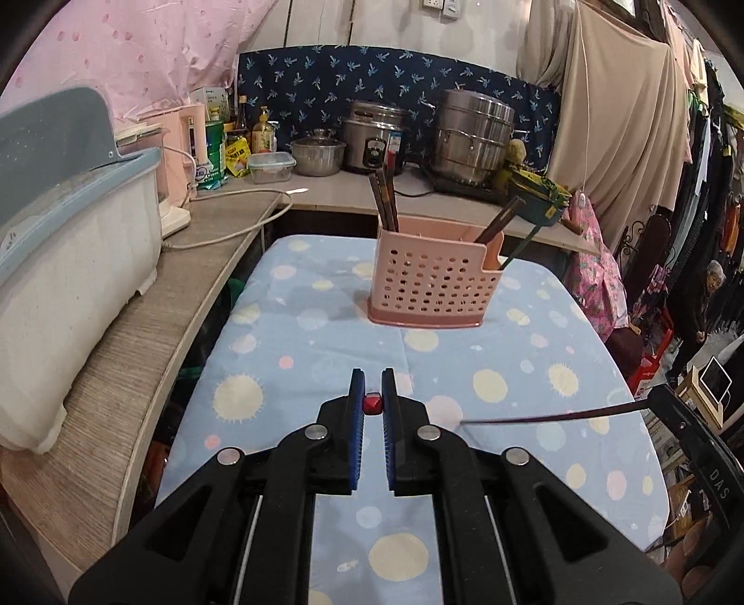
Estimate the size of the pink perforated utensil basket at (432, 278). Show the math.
Physical span: about 15.9 cm
Opposite edges: (429, 327), (445, 220)
Span in pixels = sqrt((445 - 429)^2 + (327 - 220)^2) = 108 px
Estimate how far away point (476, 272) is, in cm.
36.9
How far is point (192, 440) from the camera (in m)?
0.238
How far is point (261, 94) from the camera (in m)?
0.924
